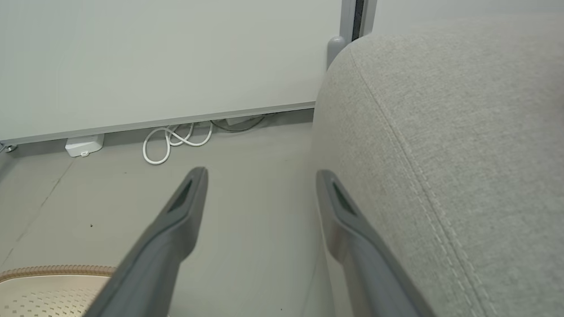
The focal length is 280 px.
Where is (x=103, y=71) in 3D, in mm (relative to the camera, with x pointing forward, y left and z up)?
(614, 421, 206)

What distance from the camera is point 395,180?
20.1 cm

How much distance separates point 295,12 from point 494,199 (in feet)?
1.805

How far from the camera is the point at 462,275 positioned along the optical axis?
14.2 cm

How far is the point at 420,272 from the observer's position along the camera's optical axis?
158mm

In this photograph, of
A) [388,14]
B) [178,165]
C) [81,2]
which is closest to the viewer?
[81,2]

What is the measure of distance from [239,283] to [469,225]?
1.343ft

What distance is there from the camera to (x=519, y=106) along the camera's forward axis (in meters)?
0.196

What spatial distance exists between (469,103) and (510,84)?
39 millimetres

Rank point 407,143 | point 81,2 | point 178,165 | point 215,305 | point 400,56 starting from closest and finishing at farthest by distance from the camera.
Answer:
point 407,143
point 400,56
point 215,305
point 81,2
point 178,165

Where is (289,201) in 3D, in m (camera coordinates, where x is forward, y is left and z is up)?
(0.601, -0.015, -0.096)

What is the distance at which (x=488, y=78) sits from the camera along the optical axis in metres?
0.227

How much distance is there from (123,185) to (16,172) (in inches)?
14.59

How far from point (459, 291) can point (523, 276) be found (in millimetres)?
28

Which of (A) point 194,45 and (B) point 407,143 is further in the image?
(A) point 194,45

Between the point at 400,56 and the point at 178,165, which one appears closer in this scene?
the point at 400,56

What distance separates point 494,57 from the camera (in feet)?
0.816

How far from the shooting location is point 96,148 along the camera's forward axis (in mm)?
765

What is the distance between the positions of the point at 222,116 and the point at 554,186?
0.679 m

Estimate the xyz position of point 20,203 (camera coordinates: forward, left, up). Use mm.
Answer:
(630, 664, -114)

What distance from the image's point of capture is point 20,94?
0.625 metres

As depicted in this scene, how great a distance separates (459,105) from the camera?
0.212 m

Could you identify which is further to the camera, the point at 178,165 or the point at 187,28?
the point at 178,165
